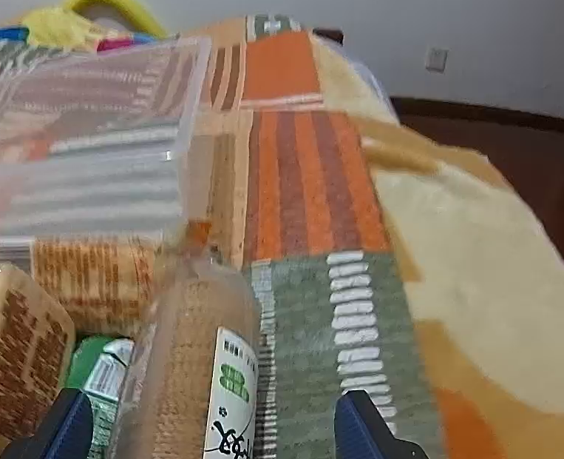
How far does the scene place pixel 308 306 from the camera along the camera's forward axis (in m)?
0.181

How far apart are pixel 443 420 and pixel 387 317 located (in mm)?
51

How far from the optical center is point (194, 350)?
4.66 inches

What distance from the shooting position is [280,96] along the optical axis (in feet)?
1.784

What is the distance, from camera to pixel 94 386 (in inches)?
5.22

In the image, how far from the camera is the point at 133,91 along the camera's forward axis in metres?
0.290

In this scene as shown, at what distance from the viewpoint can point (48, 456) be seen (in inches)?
2.86

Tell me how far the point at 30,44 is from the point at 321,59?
0.542 metres

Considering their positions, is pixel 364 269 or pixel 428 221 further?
pixel 428 221

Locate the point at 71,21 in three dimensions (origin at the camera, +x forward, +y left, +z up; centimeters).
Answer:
(79.3, 40.6, 43.8)

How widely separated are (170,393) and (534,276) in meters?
0.195

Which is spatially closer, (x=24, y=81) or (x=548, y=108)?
(x=24, y=81)

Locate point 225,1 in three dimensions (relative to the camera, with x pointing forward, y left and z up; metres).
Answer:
(1.472, 0.169, 0.810)

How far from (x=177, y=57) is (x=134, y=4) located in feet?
4.530

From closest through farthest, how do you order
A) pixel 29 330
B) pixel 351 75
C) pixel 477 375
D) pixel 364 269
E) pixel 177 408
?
pixel 177 408, pixel 29 330, pixel 477 375, pixel 364 269, pixel 351 75

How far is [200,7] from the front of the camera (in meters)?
1.472

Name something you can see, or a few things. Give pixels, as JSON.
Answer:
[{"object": "clear plastic bin", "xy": [46, 144]}]

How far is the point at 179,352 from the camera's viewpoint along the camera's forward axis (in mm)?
118
